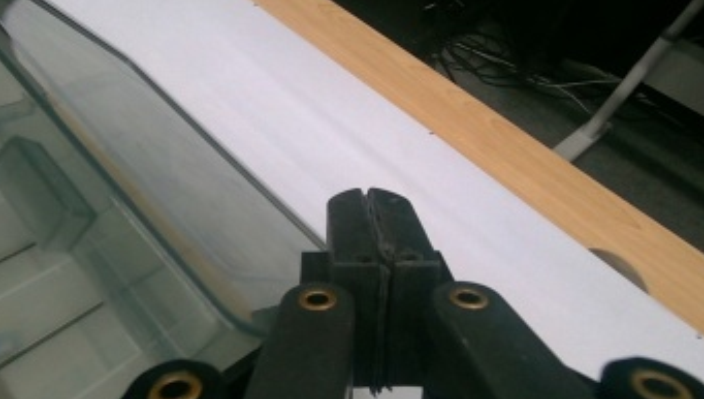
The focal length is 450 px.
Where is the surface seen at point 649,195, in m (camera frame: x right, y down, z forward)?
(0.929, -0.013, 1.457)

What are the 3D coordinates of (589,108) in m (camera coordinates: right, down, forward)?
(0.858, -0.330, 1.674)

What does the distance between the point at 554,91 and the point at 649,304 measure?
5.322ft

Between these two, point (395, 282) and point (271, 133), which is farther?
point (271, 133)

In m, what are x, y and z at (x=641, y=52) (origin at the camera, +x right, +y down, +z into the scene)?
(1.009, -0.514, 1.624)

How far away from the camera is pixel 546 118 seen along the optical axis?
63.21 inches

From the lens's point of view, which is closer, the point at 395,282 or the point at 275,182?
the point at 395,282

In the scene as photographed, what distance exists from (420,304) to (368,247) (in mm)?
14

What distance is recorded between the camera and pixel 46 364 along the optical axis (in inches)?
6.94

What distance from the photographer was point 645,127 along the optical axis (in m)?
1.71

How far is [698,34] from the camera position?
131.2 centimetres

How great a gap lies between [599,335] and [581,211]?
4.58 inches

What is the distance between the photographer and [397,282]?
80mm

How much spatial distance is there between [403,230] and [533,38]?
5.312 ft

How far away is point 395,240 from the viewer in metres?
0.09

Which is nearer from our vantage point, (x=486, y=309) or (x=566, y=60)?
(x=486, y=309)

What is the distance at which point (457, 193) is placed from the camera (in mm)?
298

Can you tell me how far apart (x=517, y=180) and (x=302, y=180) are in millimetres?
173

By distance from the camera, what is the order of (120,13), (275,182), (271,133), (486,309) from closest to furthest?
(486,309), (275,182), (271,133), (120,13)

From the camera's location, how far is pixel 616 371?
0.197ft

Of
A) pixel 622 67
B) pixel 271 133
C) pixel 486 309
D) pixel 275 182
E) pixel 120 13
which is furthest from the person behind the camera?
pixel 622 67

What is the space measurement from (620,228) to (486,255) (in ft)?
0.45

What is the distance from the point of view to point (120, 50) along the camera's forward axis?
0.32 m
